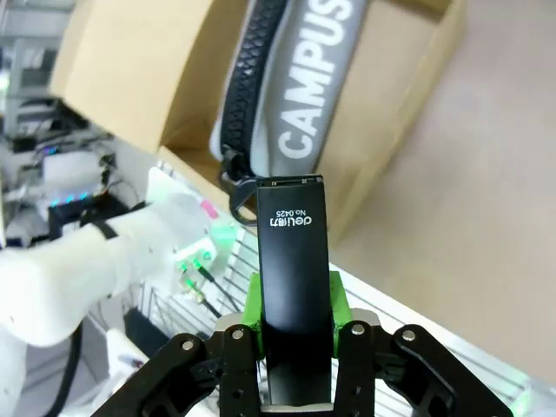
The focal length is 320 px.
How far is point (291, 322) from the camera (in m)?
0.115
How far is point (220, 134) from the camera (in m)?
0.245
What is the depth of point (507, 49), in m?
0.193
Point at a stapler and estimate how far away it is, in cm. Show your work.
Pixel: (294, 287)
Edge pixels: (260, 293), (329, 288)
Apparent span = √((329 − 260)² + (293 − 288)²) = 69 px
Actual span ≈ 2.6 cm
Depth = focal length × actual span ÷ apparent span = 320 × 2.6 ÷ 69 = 12.1 cm
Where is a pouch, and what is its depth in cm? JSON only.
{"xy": [312, 88], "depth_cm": 25.7}
